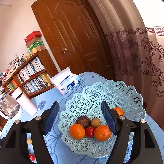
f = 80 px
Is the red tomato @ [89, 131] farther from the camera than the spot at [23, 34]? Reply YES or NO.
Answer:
NO.
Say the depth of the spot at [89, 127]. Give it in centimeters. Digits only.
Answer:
16.7
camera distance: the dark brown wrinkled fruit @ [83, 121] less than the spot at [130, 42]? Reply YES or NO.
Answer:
YES.
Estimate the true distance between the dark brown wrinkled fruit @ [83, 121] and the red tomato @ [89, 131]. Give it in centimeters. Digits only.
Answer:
3.7
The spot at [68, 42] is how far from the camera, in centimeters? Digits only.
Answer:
98.3
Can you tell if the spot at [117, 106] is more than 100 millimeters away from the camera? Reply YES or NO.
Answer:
YES.
